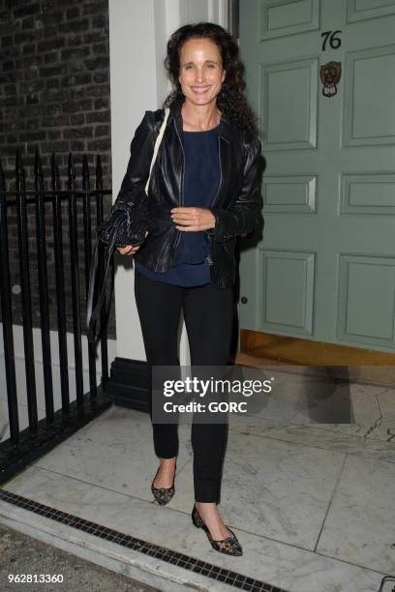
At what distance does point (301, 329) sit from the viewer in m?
3.99

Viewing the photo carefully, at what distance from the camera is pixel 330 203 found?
3709 millimetres

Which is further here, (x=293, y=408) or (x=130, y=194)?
(x=293, y=408)

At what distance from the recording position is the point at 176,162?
1.97 metres

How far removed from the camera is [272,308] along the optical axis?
4.08 meters

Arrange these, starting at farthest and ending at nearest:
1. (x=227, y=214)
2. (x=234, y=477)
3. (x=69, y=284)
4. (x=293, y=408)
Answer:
1. (x=69, y=284)
2. (x=293, y=408)
3. (x=234, y=477)
4. (x=227, y=214)

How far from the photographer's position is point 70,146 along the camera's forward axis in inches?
155

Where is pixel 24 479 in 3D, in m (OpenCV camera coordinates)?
(-0.92, 0.98, 2.64)

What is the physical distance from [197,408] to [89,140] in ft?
8.44

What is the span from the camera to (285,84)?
3695 mm

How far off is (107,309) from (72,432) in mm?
984

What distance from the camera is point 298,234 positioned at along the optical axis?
12.7 ft

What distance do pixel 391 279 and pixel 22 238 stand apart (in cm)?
252

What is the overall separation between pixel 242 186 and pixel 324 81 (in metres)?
1.95

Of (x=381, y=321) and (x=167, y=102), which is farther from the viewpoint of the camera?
(x=381, y=321)

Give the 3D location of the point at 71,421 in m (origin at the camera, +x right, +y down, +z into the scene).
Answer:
(-0.81, 0.81, 3.19)

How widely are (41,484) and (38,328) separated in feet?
6.92

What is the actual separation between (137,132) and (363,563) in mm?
2013

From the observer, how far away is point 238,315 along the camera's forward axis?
4.25 metres

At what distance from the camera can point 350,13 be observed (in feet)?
11.2

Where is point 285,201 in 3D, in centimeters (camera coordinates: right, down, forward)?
(69, -74, 388)

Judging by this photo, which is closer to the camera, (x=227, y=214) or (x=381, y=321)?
(x=227, y=214)

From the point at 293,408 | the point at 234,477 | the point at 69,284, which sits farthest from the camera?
the point at 69,284
